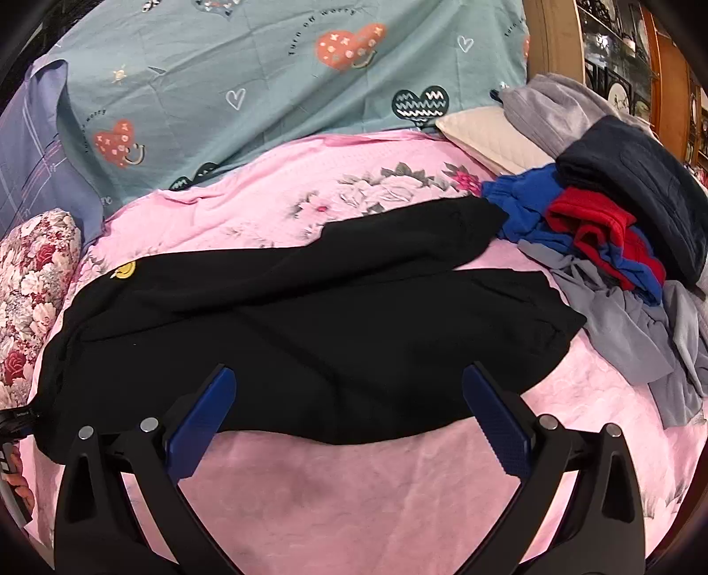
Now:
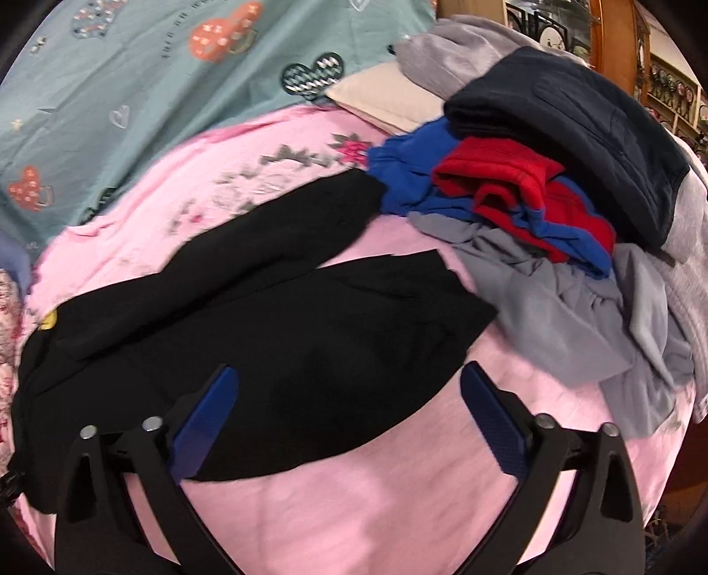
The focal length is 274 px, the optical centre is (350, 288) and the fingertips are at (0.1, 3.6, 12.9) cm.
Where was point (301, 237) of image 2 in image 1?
[440, 243]
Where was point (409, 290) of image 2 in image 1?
[528, 296]
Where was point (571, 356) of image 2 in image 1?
[634, 358]
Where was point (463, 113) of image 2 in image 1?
[571, 168]
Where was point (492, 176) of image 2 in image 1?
[592, 219]
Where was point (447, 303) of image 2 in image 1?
[555, 308]
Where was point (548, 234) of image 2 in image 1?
[623, 267]
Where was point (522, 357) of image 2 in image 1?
[601, 356]
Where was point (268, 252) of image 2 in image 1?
[416, 248]
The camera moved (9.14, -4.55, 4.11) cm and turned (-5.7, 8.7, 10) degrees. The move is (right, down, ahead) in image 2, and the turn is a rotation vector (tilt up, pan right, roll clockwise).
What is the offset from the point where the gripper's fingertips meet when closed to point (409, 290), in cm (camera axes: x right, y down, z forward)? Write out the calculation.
In image 1: (528, 296)
Lens distortion: too large to triangulate
Depth ≈ 21.5 cm
Right of the camera = (x − centre x) × depth ÷ focal length = (409 − 350) × 21.5 ÷ 274 = 4.6 cm
Down from the camera = (y − centre y) × depth ÷ focal length = (290 − 288) × 21.5 ÷ 274 = 0.2 cm
Offset = (right, down, depth) − fingertips = (4.6, 0.2, 21.5) − (0.1, 3.6, 12.9) = (4.5, -3.4, 8.6) cm
Would the fingertips close on that exact spot? no
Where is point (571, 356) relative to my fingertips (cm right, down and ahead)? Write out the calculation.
In image 1: (634, 358)
Lens distortion: too large to triangulate
Depth ≈ 14.7 cm
Right of the camera ≈ 16.3 cm
Down from the camera ≈ 5.0 cm
Offset = (right, down, depth) − fingertips = (16.3, 5.0, 14.7) − (0.1, 3.6, 12.9) = (16.2, 1.4, 1.8) cm
Would the fingertips close on that exact spot? no
